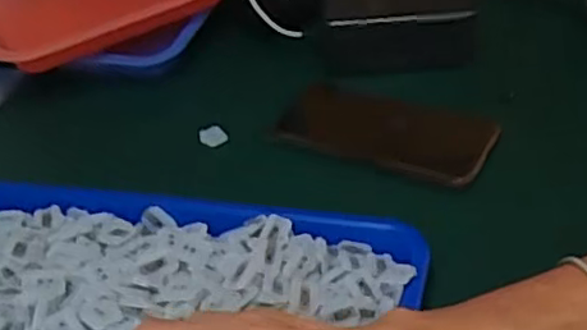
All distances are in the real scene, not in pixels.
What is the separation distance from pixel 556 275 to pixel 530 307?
28 mm

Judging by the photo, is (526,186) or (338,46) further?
(338,46)

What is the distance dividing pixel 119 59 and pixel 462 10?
0.948 ft

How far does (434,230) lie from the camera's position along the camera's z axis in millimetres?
584

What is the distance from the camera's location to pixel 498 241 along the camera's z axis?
591 millimetres

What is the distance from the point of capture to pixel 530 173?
22.63 inches

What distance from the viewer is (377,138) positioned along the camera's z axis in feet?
1.822

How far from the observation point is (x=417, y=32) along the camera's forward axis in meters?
0.596

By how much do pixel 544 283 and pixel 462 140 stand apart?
23.2 centimetres

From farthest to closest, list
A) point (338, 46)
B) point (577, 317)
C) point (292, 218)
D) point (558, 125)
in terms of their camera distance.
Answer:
point (338, 46), point (558, 125), point (292, 218), point (577, 317)

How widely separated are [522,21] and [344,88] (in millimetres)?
167

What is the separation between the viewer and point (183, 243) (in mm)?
426

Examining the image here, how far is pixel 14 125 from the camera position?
621 mm

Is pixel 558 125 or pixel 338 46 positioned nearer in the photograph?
pixel 558 125

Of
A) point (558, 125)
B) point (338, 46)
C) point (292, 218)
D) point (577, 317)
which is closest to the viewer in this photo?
point (577, 317)

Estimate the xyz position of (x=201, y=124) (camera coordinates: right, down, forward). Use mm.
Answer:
(-69, -31, 585)

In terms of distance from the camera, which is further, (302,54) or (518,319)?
(302,54)

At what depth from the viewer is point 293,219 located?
18.06 inches

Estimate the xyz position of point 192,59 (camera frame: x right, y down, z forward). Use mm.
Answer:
(-83, -89, 646)

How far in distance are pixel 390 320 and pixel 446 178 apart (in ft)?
0.696

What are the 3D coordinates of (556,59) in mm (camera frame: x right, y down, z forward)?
(227, -92, 600)

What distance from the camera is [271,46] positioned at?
65.6cm

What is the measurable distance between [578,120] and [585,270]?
27.5 centimetres
